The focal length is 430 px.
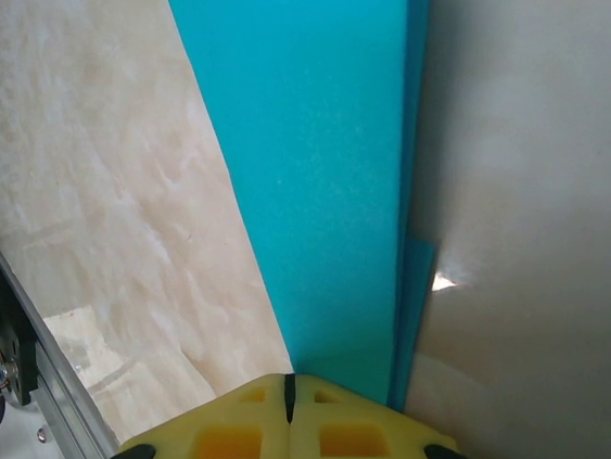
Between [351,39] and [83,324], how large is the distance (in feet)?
0.61

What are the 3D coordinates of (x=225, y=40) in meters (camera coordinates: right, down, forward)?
(-0.015, -0.036, 0.082)

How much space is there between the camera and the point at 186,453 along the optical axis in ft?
0.20

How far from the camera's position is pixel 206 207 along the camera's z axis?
0.11 meters

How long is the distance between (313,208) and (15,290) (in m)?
0.29

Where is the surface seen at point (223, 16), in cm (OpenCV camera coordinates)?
(-1.6, -4.0, 8.0)

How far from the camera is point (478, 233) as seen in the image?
6.3 centimetres

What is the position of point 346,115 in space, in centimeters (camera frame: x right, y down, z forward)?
(0.6, -1.8, 6.8)

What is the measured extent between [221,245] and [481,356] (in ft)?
0.21

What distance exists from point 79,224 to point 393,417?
0.507 ft

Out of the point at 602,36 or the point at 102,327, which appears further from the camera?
the point at 102,327

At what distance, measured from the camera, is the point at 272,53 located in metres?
0.07

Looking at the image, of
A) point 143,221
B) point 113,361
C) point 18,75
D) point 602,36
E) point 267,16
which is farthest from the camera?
point 18,75

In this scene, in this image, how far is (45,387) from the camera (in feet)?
0.89

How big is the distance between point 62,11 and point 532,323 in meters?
0.18

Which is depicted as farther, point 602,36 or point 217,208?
point 217,208

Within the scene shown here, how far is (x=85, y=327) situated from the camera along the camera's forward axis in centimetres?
19.2

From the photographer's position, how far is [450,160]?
0.211 ft

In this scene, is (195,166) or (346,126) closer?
(346,126)

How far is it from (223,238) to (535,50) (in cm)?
7.6

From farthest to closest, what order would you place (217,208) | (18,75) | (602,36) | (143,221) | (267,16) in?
(18,75) → (143,221) → (217,208) → (267,16) → (602,36)

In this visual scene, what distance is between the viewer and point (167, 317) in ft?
0.44

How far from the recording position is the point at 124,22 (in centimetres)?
12.3
